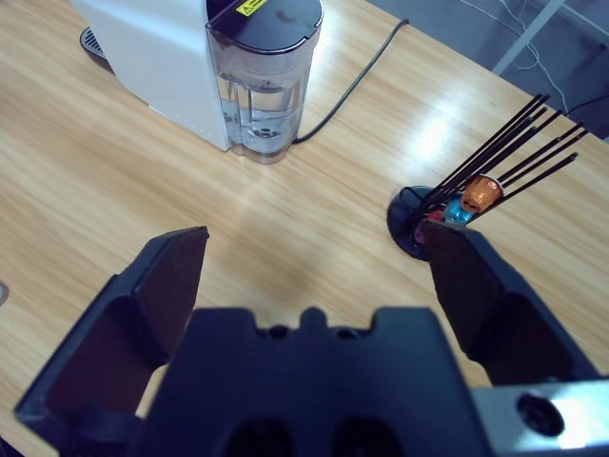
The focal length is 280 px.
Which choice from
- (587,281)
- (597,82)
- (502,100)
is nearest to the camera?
(587,281)

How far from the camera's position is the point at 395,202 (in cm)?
39.4

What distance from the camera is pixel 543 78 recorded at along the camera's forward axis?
5.718 ft

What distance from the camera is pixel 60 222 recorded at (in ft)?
1.062

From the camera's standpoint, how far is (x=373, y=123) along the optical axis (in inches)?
17.31

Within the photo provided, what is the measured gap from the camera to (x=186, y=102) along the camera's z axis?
0.328 metres

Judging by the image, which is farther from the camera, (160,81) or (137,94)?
(137,94)

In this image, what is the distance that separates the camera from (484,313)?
0.077 meters

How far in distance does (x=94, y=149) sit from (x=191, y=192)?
5.37 inches

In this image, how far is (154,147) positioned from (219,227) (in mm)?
142

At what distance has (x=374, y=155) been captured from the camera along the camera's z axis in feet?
1.384

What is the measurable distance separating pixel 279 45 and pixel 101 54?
1.042ft

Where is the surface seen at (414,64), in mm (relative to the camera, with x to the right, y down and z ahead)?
(178, -310, 491)

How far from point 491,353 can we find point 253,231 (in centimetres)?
30.7

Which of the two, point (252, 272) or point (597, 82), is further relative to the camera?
point (597, 82)

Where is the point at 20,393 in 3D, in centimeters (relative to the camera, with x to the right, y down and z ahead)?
(-28.9, 15.1, 26.5)

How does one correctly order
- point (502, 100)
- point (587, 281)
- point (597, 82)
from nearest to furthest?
point (587, 281) → point (502, 100) → point (597, 82)

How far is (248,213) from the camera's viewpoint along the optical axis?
0.364 m

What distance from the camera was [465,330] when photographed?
0.284 ft

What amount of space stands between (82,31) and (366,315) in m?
0.550

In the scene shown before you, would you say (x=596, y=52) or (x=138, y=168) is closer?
(x=138, y=168)

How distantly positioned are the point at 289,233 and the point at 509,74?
2075mm

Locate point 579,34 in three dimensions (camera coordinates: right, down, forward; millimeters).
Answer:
(2004, -1556, 1995)
